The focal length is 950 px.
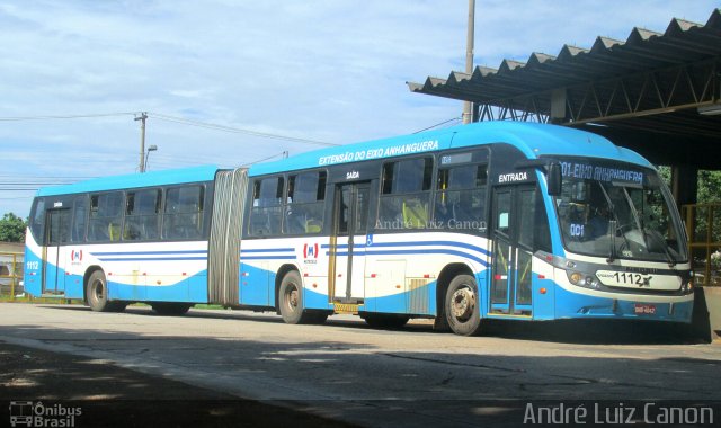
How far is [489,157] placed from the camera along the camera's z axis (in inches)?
611

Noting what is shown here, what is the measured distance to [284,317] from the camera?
20.0 m

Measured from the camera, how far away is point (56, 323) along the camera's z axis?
17.6m

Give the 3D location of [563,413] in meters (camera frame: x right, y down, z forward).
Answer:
(1.51, 1.49, 7.07)

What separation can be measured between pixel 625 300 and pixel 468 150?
12.1 feet

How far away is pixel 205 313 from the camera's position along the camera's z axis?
27172 millimetres

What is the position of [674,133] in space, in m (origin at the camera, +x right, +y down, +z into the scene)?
(8.04, -2.06, 24.33)

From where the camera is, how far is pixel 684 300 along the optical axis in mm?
14758

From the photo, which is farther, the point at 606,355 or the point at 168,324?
the point at 168,324

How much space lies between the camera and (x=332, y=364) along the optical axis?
1047cm

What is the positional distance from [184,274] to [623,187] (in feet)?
37.4

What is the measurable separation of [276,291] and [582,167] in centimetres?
787

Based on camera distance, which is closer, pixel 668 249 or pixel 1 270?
pixel 668 249

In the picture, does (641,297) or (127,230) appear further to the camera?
(127,230)

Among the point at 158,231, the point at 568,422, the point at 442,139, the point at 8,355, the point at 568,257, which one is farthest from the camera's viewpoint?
the point at 158,231

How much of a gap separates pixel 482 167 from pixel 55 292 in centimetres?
1565

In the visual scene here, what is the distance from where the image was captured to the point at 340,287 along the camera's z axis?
1847 centimetres

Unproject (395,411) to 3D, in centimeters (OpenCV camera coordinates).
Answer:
(27, 150, 721)

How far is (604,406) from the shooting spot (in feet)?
24.7

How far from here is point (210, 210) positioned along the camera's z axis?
22125mm

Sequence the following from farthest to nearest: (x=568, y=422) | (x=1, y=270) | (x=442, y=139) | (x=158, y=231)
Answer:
1. (x=1, y=270)
2. (x=158, y=231)
3. (x=442, y=139)
4. (x=568, y=422)

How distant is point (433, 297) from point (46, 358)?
7454mm

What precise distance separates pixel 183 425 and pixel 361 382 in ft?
9.02
